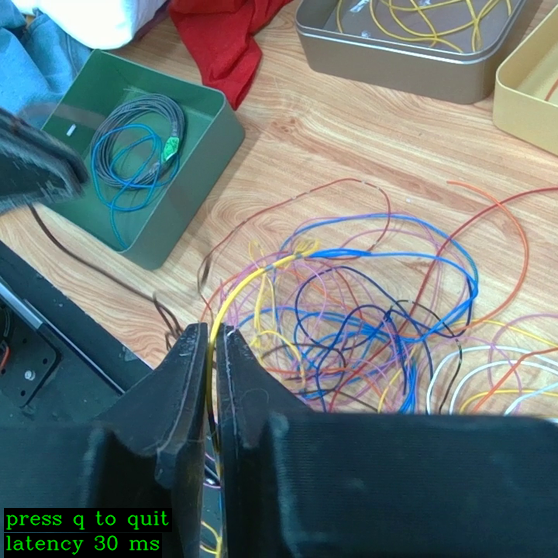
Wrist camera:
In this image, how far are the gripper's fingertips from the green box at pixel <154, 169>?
About 41.4 cm.
